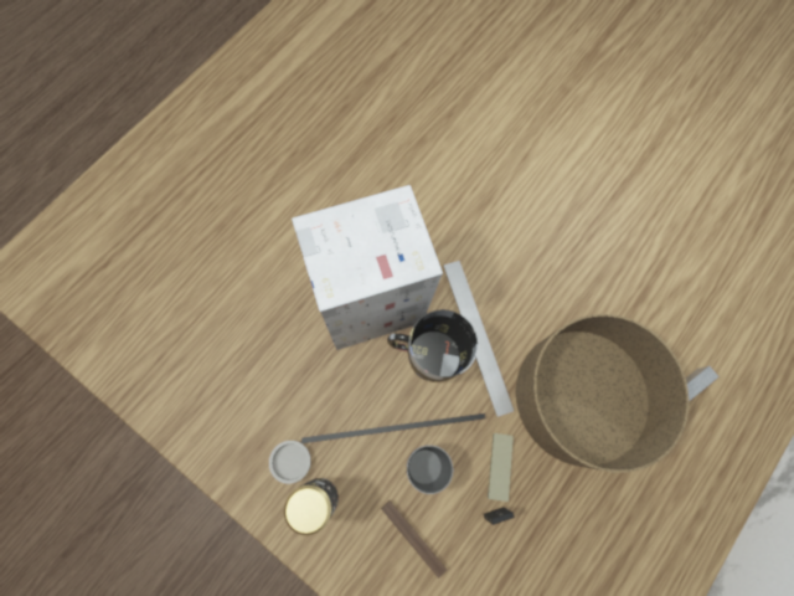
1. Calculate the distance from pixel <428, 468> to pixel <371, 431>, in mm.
95
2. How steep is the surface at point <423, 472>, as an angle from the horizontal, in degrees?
0
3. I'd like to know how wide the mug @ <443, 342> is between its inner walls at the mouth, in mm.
84
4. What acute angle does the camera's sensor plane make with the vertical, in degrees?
74
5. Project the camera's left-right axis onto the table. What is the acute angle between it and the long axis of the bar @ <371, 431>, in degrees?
7
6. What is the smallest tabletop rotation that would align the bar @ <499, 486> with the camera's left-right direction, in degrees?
82
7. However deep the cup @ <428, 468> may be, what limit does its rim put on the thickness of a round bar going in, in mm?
56
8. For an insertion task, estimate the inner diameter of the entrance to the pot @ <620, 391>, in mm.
195
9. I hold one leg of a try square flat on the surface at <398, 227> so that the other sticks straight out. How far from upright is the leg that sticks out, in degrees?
0
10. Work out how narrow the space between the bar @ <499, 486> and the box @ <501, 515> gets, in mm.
8
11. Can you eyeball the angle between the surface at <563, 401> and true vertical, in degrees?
90
